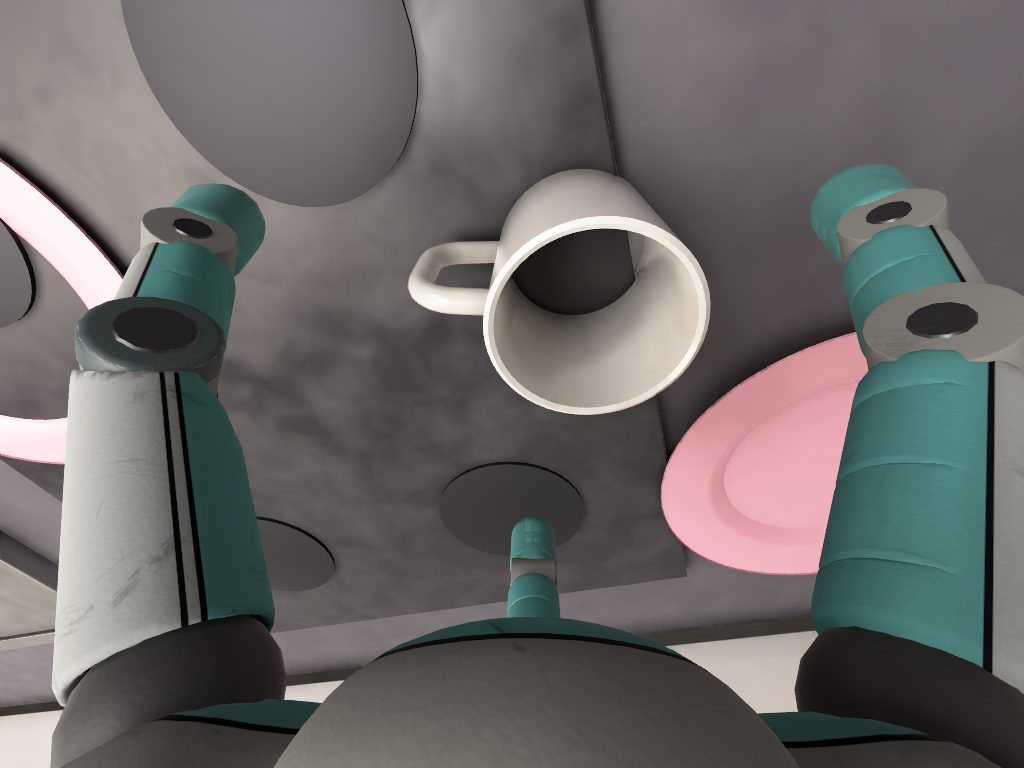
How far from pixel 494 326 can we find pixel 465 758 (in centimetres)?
15.9

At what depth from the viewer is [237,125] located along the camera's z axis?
0.664 ft

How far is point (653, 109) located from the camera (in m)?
0.209

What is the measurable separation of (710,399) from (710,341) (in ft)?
0.159

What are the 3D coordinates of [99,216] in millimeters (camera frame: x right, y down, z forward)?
(-217, -88, 234)

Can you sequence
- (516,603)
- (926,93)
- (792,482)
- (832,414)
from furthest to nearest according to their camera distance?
(792,482)
(832,414)
(926,93)
(516,603)

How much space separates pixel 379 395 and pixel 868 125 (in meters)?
0.302

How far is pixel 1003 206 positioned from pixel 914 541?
0.289 metres

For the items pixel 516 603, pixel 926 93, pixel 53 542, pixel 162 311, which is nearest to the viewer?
pixel 162 311

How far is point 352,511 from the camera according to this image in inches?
14.86

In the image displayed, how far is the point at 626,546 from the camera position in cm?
39.5

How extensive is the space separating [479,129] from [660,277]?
0.357 feet

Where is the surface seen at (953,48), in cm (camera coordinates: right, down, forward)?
(19.0, -14.5, 19.2)

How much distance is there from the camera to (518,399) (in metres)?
0.299

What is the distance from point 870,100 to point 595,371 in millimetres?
176

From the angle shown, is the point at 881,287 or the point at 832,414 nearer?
the point at 881,287

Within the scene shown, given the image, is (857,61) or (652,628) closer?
(857,61)

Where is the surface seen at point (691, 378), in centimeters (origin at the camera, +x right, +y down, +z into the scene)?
(12.1, -0.4, 30.0)

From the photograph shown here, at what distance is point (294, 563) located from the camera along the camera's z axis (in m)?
0.420

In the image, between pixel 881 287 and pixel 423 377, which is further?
pixel 423 377

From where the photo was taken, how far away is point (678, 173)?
0.225 meters

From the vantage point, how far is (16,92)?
20.2cm

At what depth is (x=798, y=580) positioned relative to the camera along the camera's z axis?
1.452 ft
